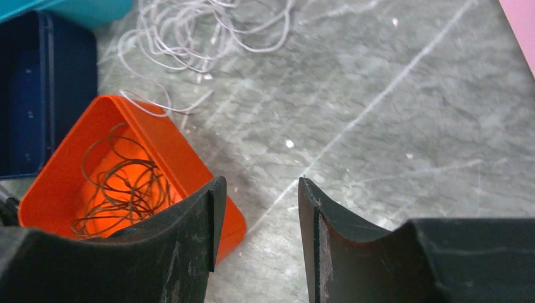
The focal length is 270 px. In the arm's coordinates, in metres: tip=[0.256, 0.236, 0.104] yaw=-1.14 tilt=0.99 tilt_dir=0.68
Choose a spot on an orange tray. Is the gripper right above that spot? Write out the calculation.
Orange tray: at (56, 198)
Where the gripper would land: (306, 179)
Offset right in the picture ≈ -0.289 m
Offset up in the picture ≈ -0.025 m
Picture right, in the arm's axes = (cos(yaw), sin(yaw)) = (cos(-1.14), sin(-1.14)) = (0.418, -0.909)
Picture up, in the arm's axes = (-sin(yaw), cos(yaw)) = (0.909, 0.418)
Move = offset right × picture right + offset up × picture up = -0.289 × (0.418, -0.909) + (-0.025) × (0.909, 0.418) = (-0.144, 0.252) m
Goal = tip + move = (0.256, 0.236) + (-0.144, 0.252) = (0.112, 0.488) m
Distance to move = √((-0.144)² + 0.252²) = 0.290 m
Lined up (within 0.02 m)? 0.290 ≥ 0.02, so no
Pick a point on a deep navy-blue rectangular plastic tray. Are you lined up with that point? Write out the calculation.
Deep navy-blue rectangular plastic tray: at (47, 47)
Where the gripper would land: (306, 179)
Offset right in the picture ≈ -0.265 m
Offset up in the picture ≈ 0.139 m
Picture right, in the arm's axes = (cos(yaw), sin(yaw)) = (cos(-1.14), sin(-1.14)) = (0.418, -0.909)
Picture up, in the arm's axes = (-sin(yaw), cos(yaw)) = (0.909, 0.418)
Move = offset right × picture right + offset up × picture up = -0.265 × (0.418, -0.909) + 0.139 × (0.909, 0.418) = (0.016, 0.299) m
Goal = tip + move = (0.256, 0.236) + (0.016, 0.299) = (0.272, 0.535) m
Distance to move = √(0.016² + 0.299²) = 0.299 m
Lined up (within 0.02 m)? 0.299 ≥ 0.02, so no
